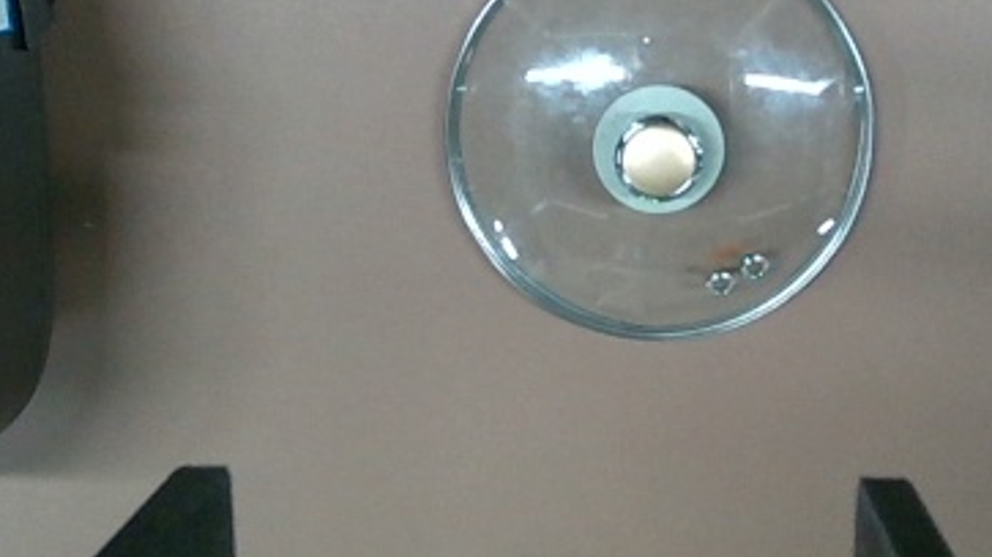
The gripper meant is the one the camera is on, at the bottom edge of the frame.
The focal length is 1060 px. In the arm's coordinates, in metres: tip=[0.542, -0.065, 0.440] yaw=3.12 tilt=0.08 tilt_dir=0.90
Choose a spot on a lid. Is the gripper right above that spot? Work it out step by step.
Lid: pixel (662, 102)
Where the gripper would land: (628, 141)
Error right in the picture ~ 0.018 m
Error up in the picture ~ 0.018 m
Picture right, in the arm's axes = (cos(yaw), sin(yaw)) = (cos(3.12), sin(3.12)) = (-1.000, 0.022)
Picture up, in the arm's axes = (-sin(yaw), cos(yaw)) = (-0.022, -1.000)
Move = error right * picture right + error up * picture up = 0.018 * (-1.000, 0.022) + 0.018 * (-0.022, -1.000) = (-0.018, -0.018) m
New position = tip + move = (0.542, -0.065) + (-0.018, -0.018) = (0.524, -0.083) m
Distance to move = sqrt((-0.018)**2 + (-0.018)**2) = 0.025 m
Lined up (within 0.02 m)? 0.025 >= 0.02, so no
